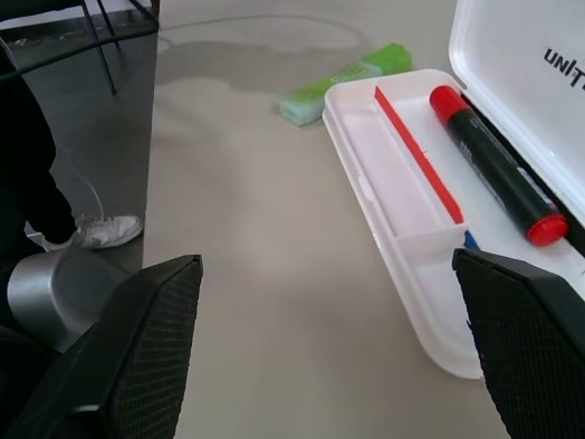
Report the point-to-point distance between the spot at column 183, row 303 and the white shoe @ column 102, row 229. (Unit: cm) No need to be exact. Tell me briefly. Best guess: 116 cm.
In this image, which is closer: the white shoe @ column 102, row 229 or the spot at column 364, row 272? Answer in a sentence. It looks like the spot at column 364, row 272 is nearer.
Please verify whether the lens is less than 60 cm from the spot at column 203, row 202. (yes/no) Yes
If you measured from the camera, would the spot at column 526, row 54 or the spot at column 557, row 353 be closer? Tell me briefly. the spot at column 557, row 353
how far apart the spot at column 305, row 61 and the spot at column 364, row 272
(Unit: cm) No need to be exact. Tell me briefly. Just about 22 cm.
